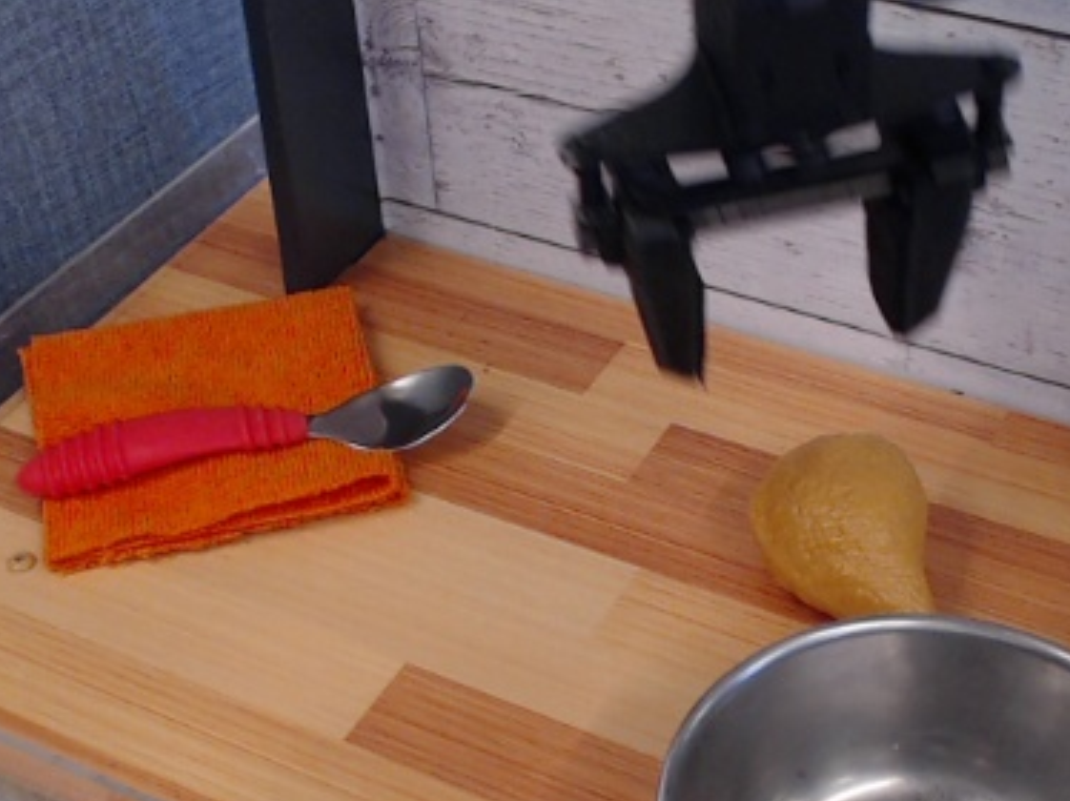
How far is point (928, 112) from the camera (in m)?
0.397
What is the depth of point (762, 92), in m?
0.368
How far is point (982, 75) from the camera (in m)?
0.387
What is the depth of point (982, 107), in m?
0.394
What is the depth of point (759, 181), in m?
0.397
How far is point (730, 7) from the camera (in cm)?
35.8
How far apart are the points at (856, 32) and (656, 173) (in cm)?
5.5
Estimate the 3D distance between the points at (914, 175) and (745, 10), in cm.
6.3
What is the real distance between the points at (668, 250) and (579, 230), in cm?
2.2
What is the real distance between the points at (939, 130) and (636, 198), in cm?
7.1
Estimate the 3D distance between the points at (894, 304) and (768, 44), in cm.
9.2
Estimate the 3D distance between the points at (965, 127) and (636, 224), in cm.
7.9
